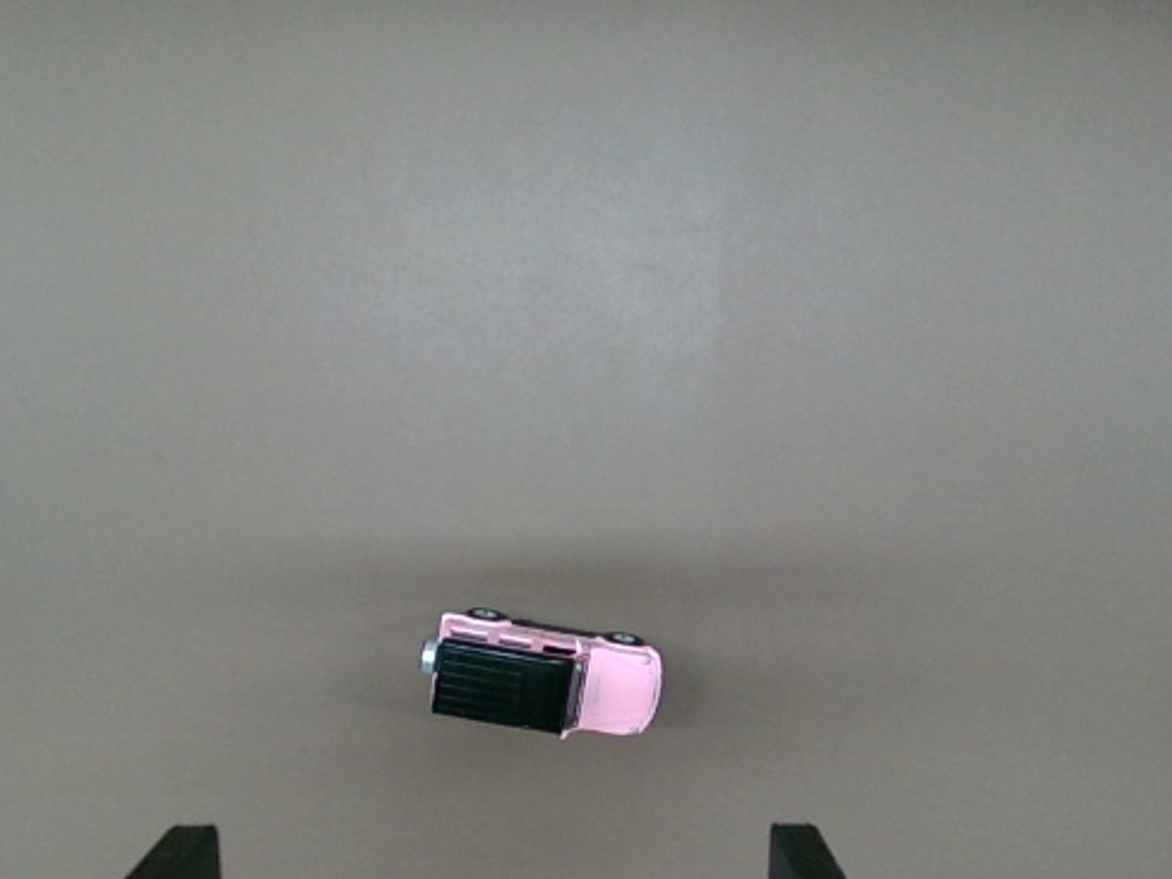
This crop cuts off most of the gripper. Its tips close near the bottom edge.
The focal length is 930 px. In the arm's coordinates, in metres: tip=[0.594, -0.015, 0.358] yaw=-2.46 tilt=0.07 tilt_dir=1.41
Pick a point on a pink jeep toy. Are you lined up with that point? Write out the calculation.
Pink jeep toy: pixel (543, 680)
Going straight down, the gripper lands at: (570, 513)
Error right in the picture ≈ -0.014 m
Error up in the picture ≈ -0.079 m
Picture right, in the arm's axes = (cos(yaw), sin(yaw)) = (cos(-2.46), sin(-2.46)) = (-0.777, -0.630)
Picture up, in the arm's axes = (-sin(yaw), cos(yaw)) = (0.630, -0.777)
Move = error right · picture right + error up · picture up = -0.014 · (-0.777, -0.630) + (-0.079) · (0.630, -0.777) = (-0.039, 0.070) m
New position = tip + move = (0.594, -0.015) + (-0.039, 0.070) = (0.555, 0.055) m
Distance to move = √((-0.039)² + 0.070²) = 0.080 m
Lined up (within 0.02 m)? 0.080 ≥ 0.02, so no
